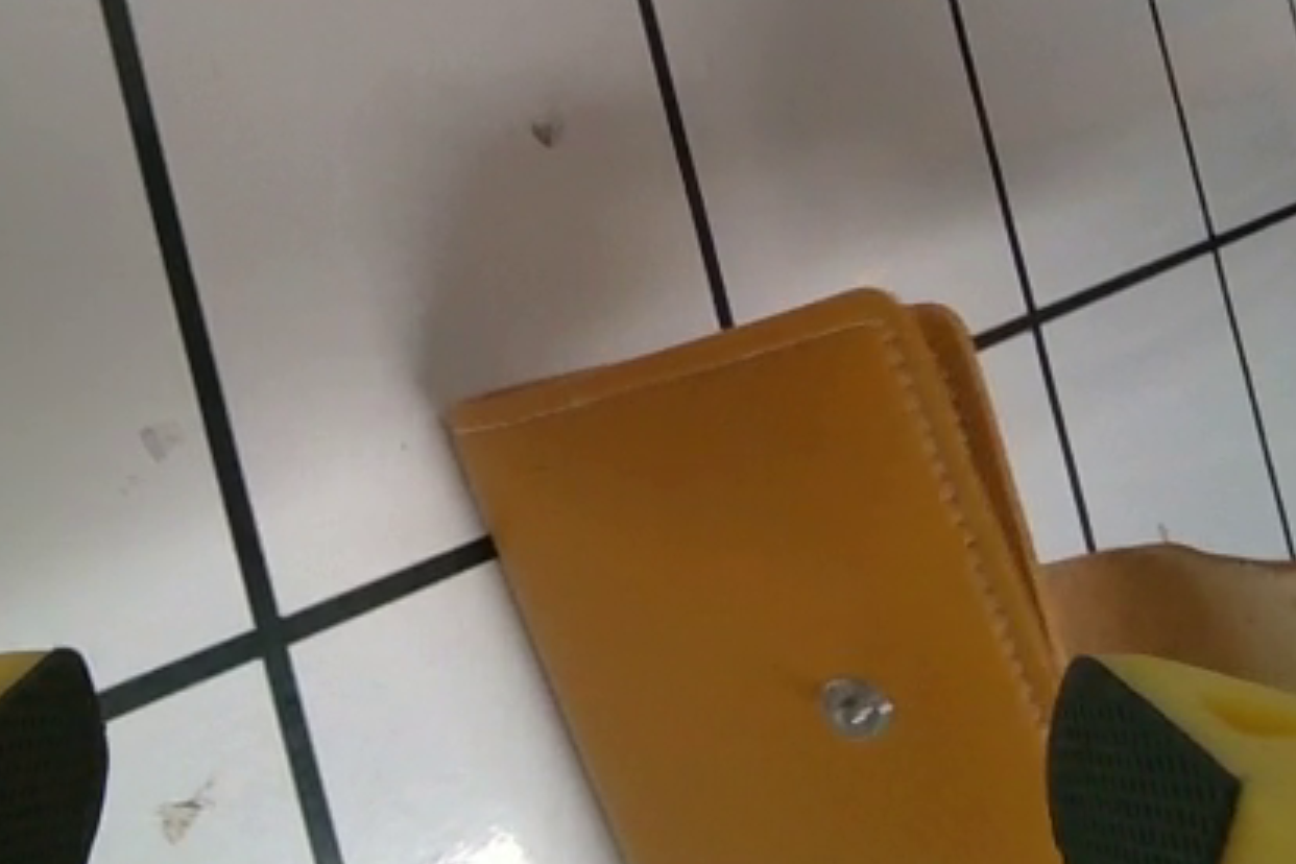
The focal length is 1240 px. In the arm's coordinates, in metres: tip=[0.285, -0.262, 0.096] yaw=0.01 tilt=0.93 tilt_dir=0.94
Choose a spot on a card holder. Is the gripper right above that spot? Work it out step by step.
Card holder: pixel (768, 665)
Going straight down, the gripper lands at: (155, 646)
Offset right in the image ≈ 0.069 m
Offset up in the image ≈ -0.003 m
Image right, in the arm's axes = (cos(yaw), sin(yaw)) = (cos(0.01), sin(0.01)) = (1.000, 0.010)
Image up, in the arm's axes = (-sin(yaw), cos(yaw)) = (-0.010, 1.000)
Move = offset right · image right + offset up · image up = 0.069 · (1.000, 0.010) + (-0.003) · (-0.010, 1.000) = (0.069, -0.002) m
New position = tip + move = (0.285, -0.262) + (0.069, -0.002) = (0.354, -0.264) m
Distance to move = √(0.069² + (-0.002)²) = 0.069 m
Lined up (within 0.02 m)? 0.069 ≥ 0.02, so no
